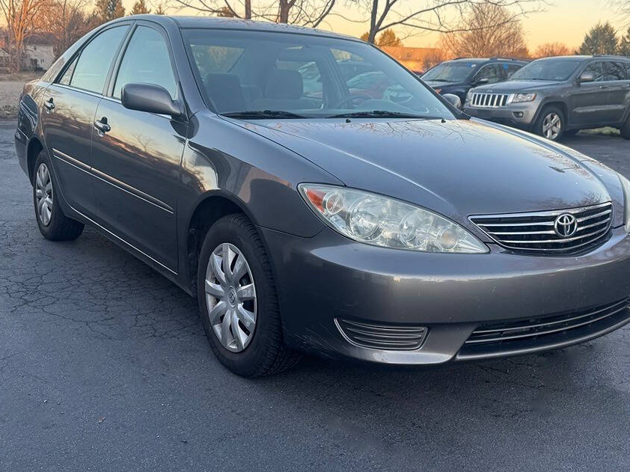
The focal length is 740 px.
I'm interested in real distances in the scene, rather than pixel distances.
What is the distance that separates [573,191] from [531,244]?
44cm

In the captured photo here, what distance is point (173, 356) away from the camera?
347cm

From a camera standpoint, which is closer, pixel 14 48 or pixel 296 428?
pixel 296 428

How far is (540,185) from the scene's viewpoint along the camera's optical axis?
302 centimetres

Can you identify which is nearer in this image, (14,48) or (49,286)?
(49,286)

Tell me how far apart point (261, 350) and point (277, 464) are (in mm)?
572

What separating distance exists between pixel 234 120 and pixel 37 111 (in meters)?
2.65

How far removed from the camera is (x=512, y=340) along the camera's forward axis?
2775mm

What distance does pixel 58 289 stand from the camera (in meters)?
4.40

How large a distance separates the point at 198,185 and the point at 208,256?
0.33 meters

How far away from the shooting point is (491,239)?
8.94 feet

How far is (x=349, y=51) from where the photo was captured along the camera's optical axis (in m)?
4.46

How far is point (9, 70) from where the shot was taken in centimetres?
6631

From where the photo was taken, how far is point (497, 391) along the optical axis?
10.3 ft

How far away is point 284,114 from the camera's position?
12.1 ft

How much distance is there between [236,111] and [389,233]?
128 centimetres

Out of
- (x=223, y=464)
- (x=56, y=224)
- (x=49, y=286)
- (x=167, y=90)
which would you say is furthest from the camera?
(x=56, y=224)

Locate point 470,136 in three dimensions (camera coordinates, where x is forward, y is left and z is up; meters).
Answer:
(3.64, -0.78, 0.50)

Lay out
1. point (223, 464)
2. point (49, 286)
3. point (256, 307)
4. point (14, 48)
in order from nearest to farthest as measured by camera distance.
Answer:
point (223, 464), point (256, 307), point (49, 286), point (14, 48)

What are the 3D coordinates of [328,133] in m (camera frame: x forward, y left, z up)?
(3.34, -0.06, 0.47)

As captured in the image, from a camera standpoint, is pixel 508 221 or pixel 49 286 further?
pixel 49 286

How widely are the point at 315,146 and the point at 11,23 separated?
6849cm

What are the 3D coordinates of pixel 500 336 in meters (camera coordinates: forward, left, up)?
(2.74, -0.69, -0.37)
